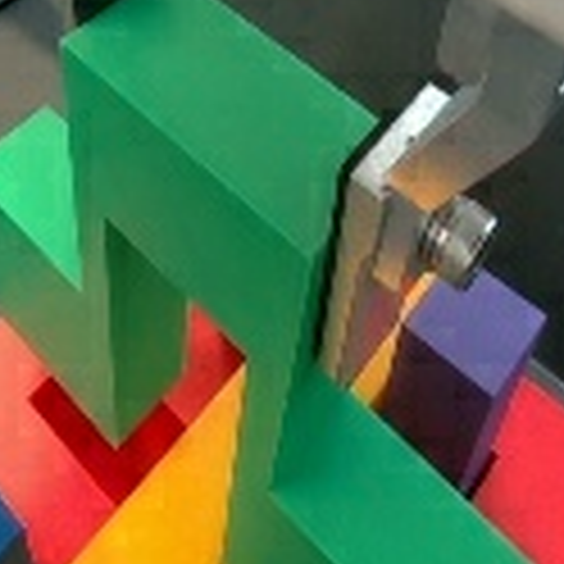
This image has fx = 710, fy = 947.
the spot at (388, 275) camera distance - 11.4 cm.
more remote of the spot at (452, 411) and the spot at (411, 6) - The spot at (411, 6).
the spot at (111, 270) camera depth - 16.6 cm.
